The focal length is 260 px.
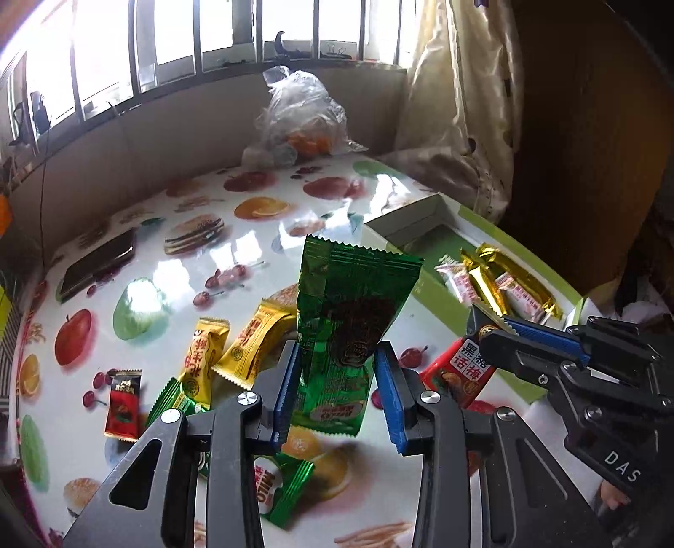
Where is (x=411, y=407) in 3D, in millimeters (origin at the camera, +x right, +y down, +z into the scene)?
(24, 40, 73)

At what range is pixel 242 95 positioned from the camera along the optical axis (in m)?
0.42

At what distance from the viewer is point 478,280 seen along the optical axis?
9.29 inches

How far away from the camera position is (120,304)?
22.7 cm

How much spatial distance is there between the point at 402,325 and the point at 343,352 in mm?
123

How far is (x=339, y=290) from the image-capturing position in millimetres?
109

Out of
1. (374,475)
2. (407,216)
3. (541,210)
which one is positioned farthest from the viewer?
(541,210)

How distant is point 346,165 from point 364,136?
0.28m

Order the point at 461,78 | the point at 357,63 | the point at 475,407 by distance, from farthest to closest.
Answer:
the point at 357,63
the point at 461,78
the point at 475,407

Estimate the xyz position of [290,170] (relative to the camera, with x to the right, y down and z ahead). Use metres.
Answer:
(-0.083, -0.212, 0.450)

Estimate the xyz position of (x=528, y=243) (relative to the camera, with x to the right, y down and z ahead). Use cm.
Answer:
(72.5, -14.9, 76.4)

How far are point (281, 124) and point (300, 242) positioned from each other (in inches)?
10.52

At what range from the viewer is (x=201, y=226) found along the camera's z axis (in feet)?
1.07

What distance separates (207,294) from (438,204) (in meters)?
0.31

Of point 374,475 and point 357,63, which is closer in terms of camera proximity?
point 374,475

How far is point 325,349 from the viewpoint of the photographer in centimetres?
11.5

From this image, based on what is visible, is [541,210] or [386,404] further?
[541,210]

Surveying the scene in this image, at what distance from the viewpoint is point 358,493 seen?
0.428 ft

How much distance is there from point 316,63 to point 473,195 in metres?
0.53

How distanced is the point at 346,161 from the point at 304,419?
18.48 inches

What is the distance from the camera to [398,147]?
673 mm

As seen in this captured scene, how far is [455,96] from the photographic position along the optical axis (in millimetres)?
543

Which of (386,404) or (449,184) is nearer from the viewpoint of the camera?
(386,404)
